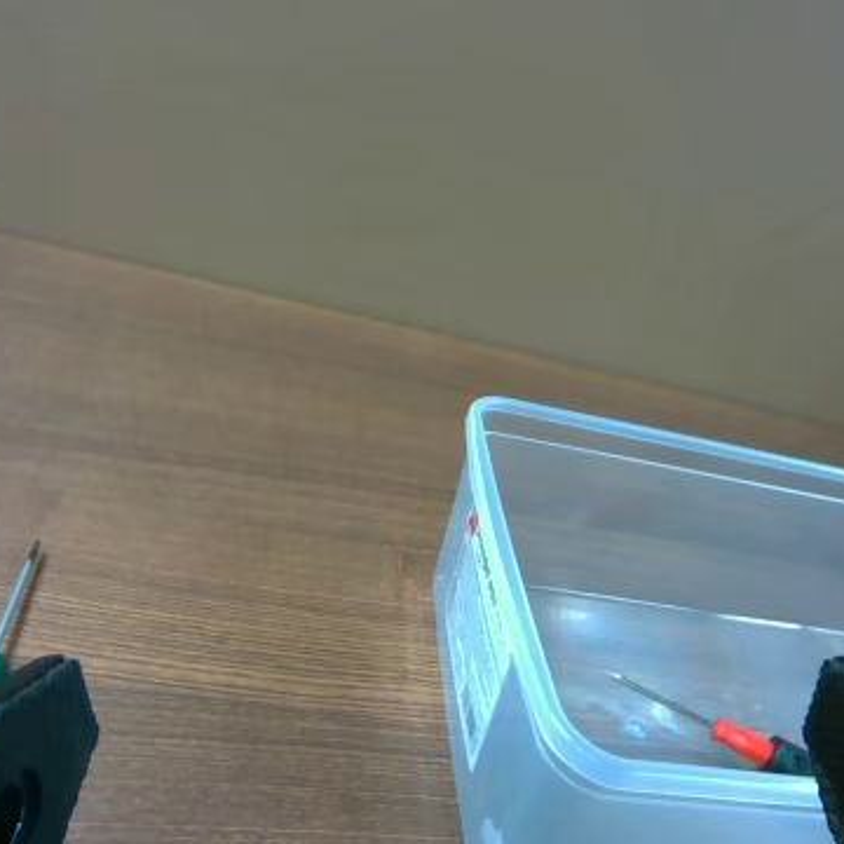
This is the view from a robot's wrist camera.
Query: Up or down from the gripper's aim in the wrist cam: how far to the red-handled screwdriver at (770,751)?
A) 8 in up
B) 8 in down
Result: B
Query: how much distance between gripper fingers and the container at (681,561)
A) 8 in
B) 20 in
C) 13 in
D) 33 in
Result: C
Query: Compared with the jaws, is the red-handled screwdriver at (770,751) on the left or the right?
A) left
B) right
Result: B
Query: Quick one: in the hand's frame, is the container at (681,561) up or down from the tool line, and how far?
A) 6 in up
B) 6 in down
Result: B
